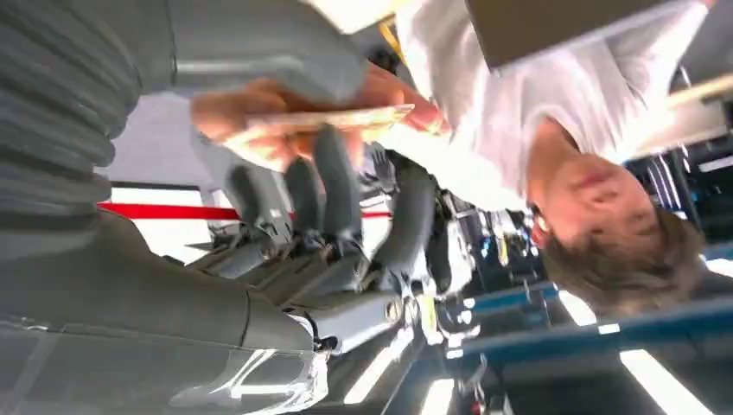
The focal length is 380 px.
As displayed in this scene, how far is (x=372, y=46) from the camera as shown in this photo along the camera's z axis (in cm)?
216.3

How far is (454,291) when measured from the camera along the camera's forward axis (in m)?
1.911

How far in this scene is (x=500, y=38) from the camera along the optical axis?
0.673 ft

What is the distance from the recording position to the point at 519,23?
0.666 feet

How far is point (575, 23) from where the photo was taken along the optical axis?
0.191 meters
